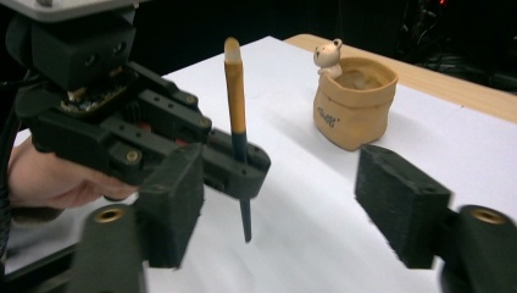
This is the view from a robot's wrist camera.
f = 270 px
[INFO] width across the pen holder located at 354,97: 7.3 centimeters
